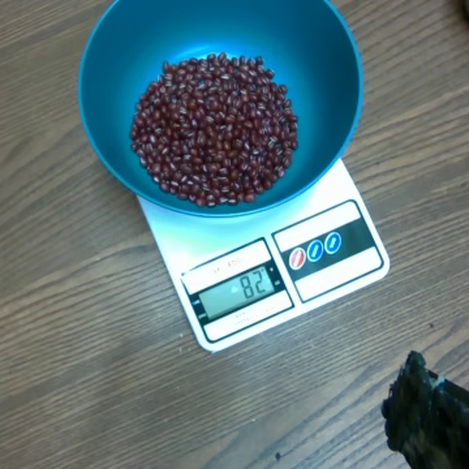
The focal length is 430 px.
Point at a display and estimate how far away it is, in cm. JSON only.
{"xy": [241, 291], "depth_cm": 30.8}
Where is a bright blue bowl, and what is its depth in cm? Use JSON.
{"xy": [151, 31], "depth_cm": 29.4}
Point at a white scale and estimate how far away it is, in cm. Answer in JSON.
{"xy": [262, 266], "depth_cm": 31.0}
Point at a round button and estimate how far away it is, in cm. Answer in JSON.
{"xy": [317, 246], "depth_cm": 31.1}
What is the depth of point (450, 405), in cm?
7.7
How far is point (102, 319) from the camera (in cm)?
32.5
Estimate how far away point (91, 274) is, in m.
0.33
